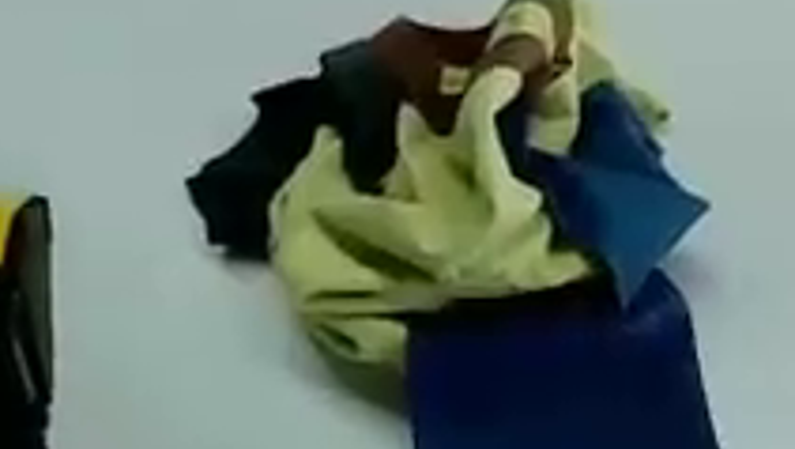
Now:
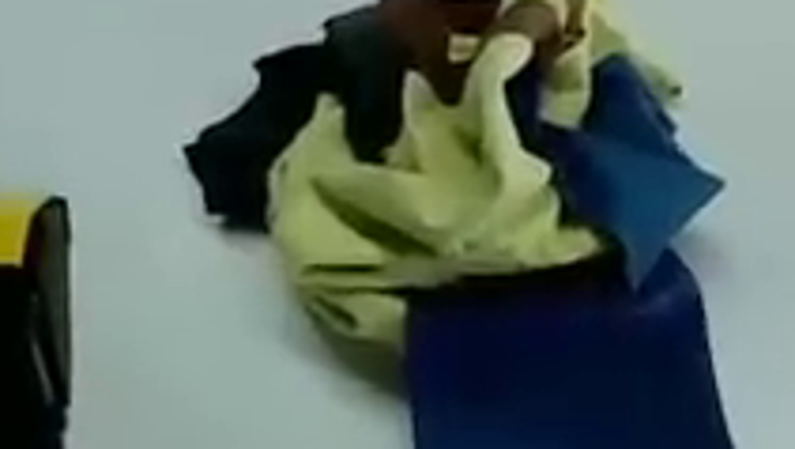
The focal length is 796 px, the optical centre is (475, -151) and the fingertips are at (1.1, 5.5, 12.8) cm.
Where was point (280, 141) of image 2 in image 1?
[280, 174]
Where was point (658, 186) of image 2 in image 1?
[646, 210]
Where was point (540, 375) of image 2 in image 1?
[535, 393]
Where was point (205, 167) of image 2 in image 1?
[207, 199]
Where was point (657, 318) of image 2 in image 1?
[647, 336]
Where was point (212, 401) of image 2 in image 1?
[218, 423]
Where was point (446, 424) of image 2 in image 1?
[444, 444]
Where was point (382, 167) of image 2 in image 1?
[380, 198]
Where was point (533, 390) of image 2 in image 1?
[528, 407]
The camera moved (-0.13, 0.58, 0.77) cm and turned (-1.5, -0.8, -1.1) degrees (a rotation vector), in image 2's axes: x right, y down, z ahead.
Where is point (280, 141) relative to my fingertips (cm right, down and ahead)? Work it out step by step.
Same point in image 1: (280, 174)
Lens distortion: too large to triangulate
Depth ≈ 29.9 cm
Right of the camera ≈ -7.8 cm
Down from the camera ≈ 11.7 cm
From the fingertips = (right, down, depth) - fingertips = (-7.8, 11.7, 29.9) - (1.1, 5.5, 12.8) = (-8.9, 6.2, 17.1) cm
Between the fingers? no
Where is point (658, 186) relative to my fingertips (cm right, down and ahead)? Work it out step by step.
Same point in image 1: (646, 210)
Lens distortion: too large to triangulate
Depth ≈ 22.7 cm
Right of the camera ≈ 5.7 cm
Down from the camera ≈ 10.5 cm
From the fingertips = (right, down, depth) - fingertips = (5.7, 10.5, 22.7) - (1.1, 5.5, 12.8) = (4.6, 5.0, 9.9) cm
Between the fingers? no
